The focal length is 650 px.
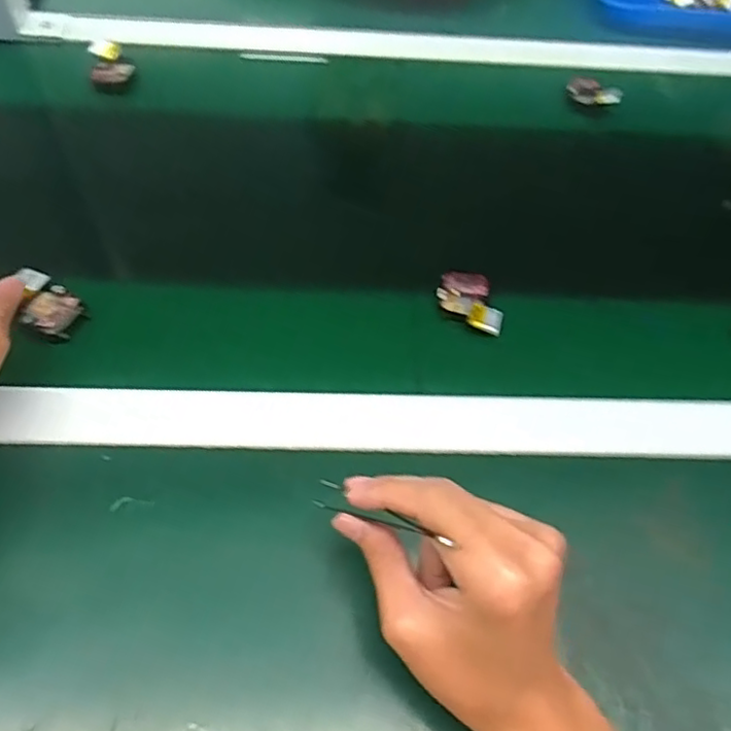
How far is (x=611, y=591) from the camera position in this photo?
387 mm

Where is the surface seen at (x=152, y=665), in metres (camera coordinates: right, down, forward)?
(-0.115, 0.162, 0.354)

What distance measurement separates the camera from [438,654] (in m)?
0.29

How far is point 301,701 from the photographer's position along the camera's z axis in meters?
0.36

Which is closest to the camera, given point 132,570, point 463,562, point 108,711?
point 463,562

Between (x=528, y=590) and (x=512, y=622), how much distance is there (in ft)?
0.05

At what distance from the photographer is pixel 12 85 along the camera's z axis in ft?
2.17

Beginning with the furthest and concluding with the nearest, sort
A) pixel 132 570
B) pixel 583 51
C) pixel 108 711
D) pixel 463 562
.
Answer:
pixel 583 51
pixel 132 570
pixel 108 711
pixel 463 562

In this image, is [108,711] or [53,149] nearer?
[108,711]

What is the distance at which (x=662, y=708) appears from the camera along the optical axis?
35.2cm

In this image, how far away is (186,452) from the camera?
41.3 centimetres

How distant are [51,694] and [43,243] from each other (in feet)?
1.79

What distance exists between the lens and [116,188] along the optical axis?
2.470 ft

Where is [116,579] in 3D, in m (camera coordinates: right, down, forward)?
(-0.142, 0.122, 0.374)

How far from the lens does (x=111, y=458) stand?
406 millimetres

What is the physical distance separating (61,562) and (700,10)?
83.5 cm

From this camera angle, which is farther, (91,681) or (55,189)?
(55,189)

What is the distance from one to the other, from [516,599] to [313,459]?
0.591 ft

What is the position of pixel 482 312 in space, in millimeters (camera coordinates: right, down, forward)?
(85, -39, 476)

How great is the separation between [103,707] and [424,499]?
0.21m

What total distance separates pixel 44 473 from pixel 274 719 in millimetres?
197

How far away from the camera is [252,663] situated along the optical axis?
0.36m
